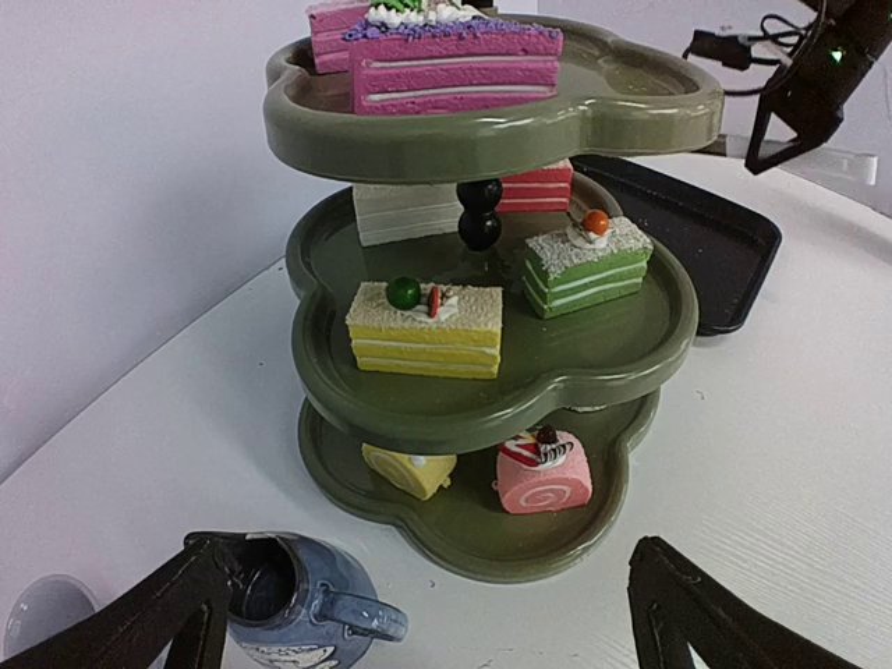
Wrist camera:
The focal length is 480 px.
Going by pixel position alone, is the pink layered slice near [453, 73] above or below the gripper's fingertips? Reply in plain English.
In the frame, the pink layered slice near [453, 73] is above the gripper's fingertips.

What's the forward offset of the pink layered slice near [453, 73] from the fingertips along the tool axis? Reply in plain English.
10 centimetres from the fingertips.

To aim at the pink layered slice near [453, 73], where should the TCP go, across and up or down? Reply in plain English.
The move is 1 centimetre right and 10 centimetres up.

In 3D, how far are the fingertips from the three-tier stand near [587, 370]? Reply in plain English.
13 centimetres in a straight line.

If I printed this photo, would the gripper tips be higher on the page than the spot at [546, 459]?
No.

